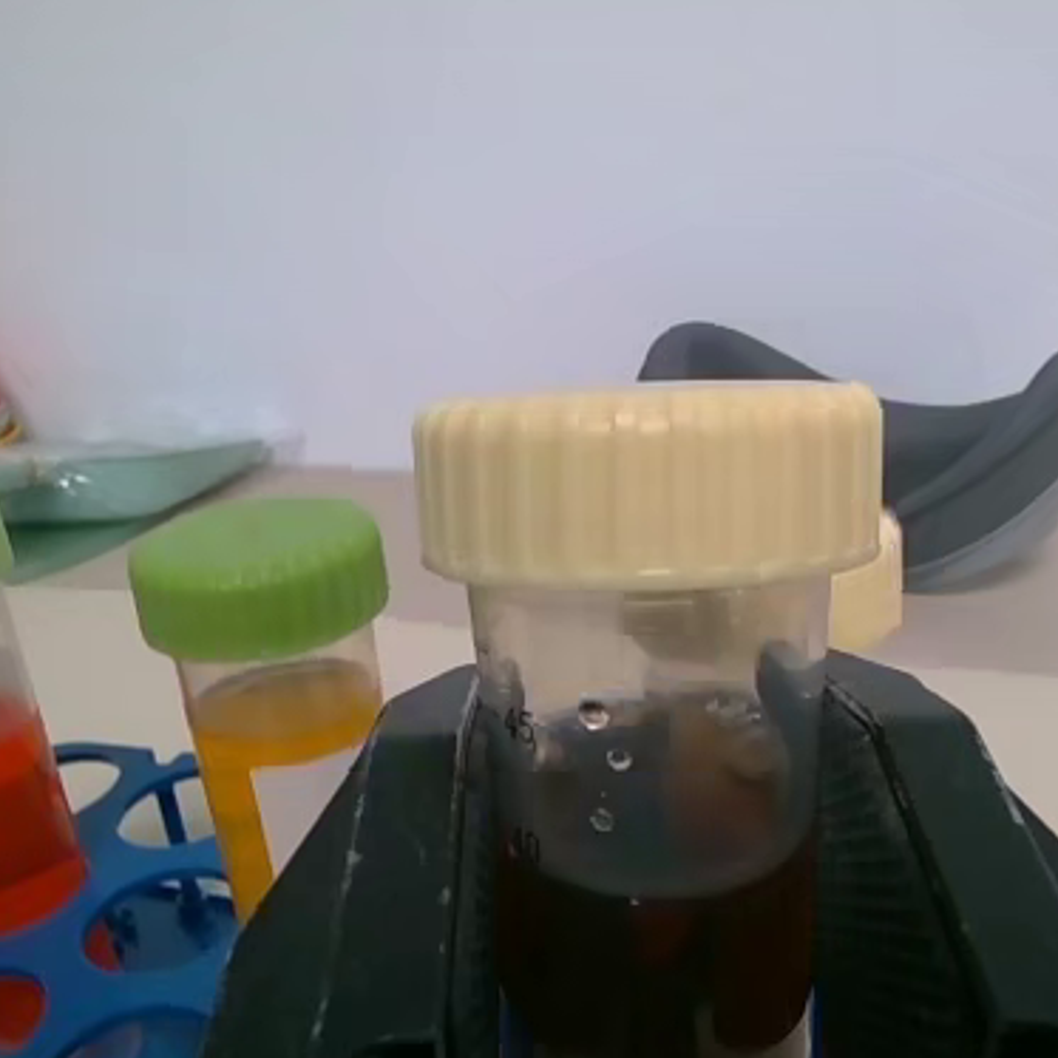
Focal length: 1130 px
the light-green cap @ (265, 577) measured width ... 31 millimetres
the light-green cap @ (265, 577) camera distance ... 137 millimetres
